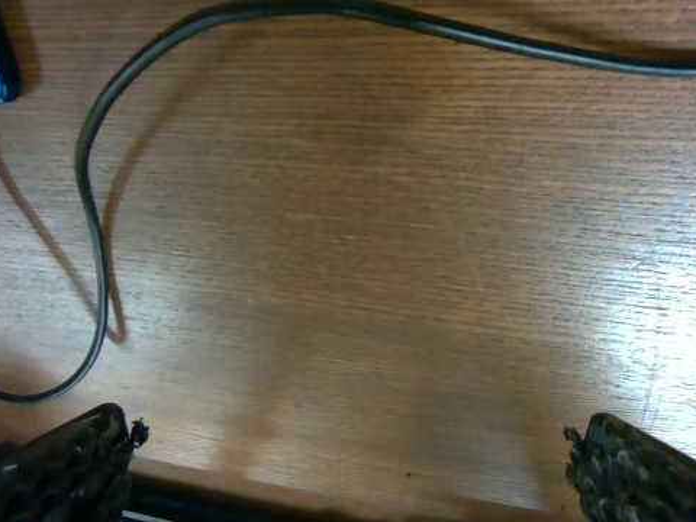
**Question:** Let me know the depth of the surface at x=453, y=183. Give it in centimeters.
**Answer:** 16.1

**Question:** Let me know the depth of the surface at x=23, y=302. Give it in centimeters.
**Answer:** 25.0

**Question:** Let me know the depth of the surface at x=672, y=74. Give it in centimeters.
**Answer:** 12.9

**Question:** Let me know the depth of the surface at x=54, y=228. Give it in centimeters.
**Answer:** 22.0

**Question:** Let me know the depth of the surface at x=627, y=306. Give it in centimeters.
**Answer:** 16.4

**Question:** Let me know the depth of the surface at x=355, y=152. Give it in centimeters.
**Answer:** 16.5

